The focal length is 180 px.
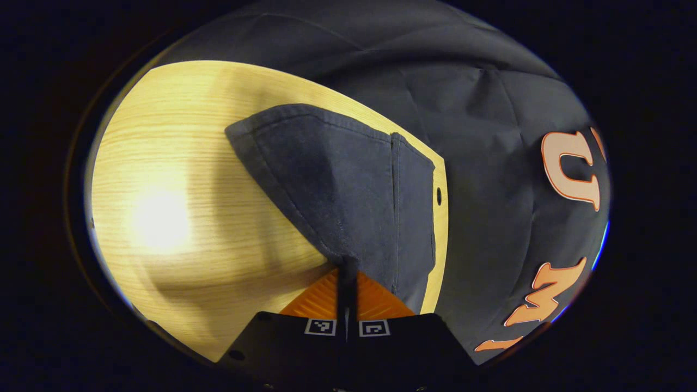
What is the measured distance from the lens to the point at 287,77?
0.128 metres

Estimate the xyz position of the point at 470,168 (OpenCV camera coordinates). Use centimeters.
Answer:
(45.9, -13.6, 52.7)

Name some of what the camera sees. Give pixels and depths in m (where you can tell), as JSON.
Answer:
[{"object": "light wooden table", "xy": [179, 163]}, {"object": "jeans", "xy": [348, 185], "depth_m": 0.176}]

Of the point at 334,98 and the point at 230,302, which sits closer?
the point at 230,302

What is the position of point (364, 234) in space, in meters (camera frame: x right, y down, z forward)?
(0.018, 0.044, 0.190)

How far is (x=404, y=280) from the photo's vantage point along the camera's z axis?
26.6 centimetres

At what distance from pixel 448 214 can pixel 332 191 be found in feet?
1.998

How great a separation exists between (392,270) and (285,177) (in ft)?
0.684

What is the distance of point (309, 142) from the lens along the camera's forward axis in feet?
0.463

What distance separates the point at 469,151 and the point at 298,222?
0.667 m

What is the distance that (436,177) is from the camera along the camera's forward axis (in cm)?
45.7

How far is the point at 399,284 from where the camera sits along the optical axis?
0.831 ft

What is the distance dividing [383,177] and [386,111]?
1.782 ft

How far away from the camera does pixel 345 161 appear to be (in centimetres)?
17.3

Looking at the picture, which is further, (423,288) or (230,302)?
(423,288)

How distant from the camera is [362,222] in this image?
0.189 m

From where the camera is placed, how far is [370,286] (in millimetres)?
113

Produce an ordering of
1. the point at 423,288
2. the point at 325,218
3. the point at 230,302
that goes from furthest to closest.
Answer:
the point at 423,288 → the point at 325,218 → the point at 230,302
